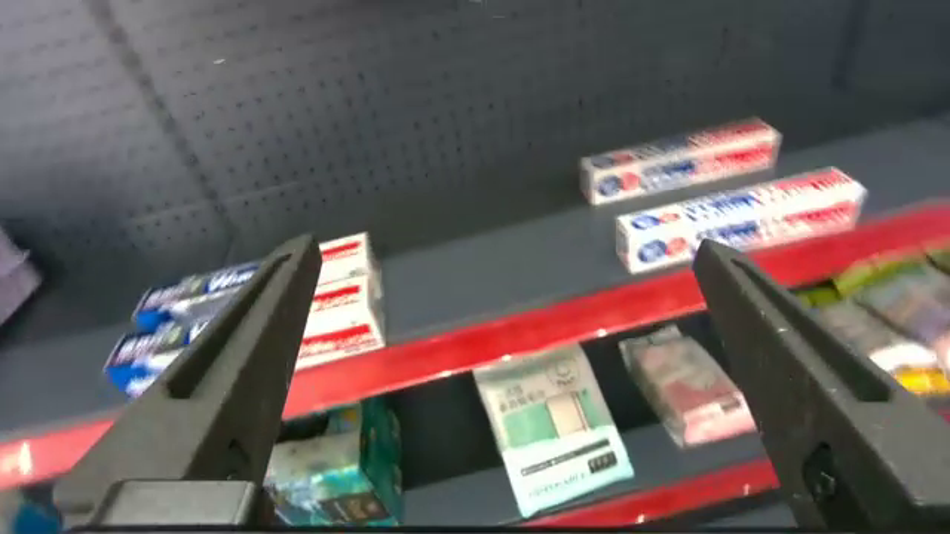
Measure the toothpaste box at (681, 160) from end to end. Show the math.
Real size ≈ 21.4 cm
Endpoints: (582, 182), (779, 139)
Size in the image = √((779 - 582)² + (182 - 139)²) = 202 px
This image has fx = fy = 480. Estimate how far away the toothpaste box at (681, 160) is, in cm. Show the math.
Distance = focal length · real size / size in the image = 480 · 21.4 / 202 = 50.9 cm
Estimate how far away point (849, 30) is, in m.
0.648
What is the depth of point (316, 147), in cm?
61.4
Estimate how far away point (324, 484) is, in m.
0.587
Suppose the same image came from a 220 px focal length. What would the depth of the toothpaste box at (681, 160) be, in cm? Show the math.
Distance = focal length · real size / size in the image = 220 · 21.4 / 202 = 23.3 cm
